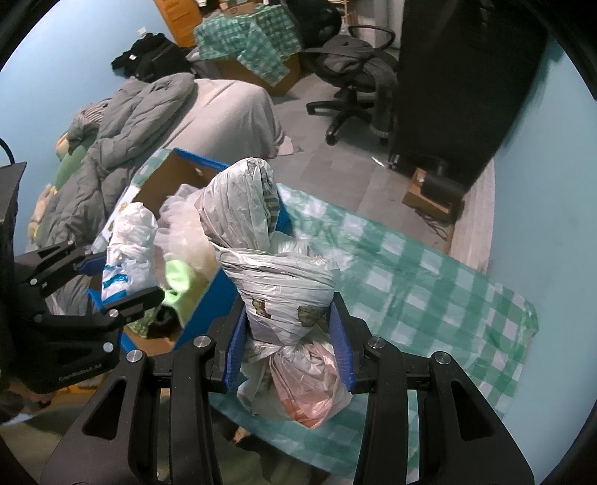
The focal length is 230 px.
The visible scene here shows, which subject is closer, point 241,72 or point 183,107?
point 183,107

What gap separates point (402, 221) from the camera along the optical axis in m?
1.057

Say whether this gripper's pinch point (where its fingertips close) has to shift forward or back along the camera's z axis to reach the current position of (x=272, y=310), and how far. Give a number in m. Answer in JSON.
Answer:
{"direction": "back", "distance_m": 0.034}

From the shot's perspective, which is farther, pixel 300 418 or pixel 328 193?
pixel 328 193

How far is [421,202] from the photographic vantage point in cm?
99.7

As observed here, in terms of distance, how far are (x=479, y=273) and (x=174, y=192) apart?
56.6cm

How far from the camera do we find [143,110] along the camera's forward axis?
82.7 centimetres

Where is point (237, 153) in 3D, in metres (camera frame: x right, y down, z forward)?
(-0.267, -0.455, 1.106)

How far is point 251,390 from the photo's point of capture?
0.332ft

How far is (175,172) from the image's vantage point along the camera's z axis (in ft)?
1.237

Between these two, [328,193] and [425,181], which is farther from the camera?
[328,193]

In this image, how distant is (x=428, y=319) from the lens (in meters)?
0.278

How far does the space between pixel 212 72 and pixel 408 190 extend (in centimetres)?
181.8

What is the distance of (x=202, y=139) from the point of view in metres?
0.912

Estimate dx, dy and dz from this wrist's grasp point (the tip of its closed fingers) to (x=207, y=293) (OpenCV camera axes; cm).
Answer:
(-9.3, 2.2, 11.5)

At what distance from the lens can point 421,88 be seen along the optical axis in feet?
2.010

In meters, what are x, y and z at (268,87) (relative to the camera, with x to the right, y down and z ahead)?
(-0.152, -1.172, 1.461)

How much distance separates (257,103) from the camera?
41.32 inches

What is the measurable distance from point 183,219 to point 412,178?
3.749 ft

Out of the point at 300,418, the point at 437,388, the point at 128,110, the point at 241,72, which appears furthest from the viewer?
the point at 241,72

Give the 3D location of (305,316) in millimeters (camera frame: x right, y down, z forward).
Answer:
(7, 33, 98)

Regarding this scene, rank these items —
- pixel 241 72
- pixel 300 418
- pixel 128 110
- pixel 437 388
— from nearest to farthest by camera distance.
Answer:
pixel 437 388 < pixel 300 418 < pixel 128 110 < pixel 241 72

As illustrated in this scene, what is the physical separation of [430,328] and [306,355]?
27.4 cm

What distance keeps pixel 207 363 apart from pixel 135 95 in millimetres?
1566

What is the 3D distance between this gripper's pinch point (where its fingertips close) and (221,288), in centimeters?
16.5

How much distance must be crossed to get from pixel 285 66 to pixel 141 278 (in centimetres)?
164.2

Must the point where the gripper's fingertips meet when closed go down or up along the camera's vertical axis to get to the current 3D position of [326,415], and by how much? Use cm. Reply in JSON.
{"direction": "down", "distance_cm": 5.3}
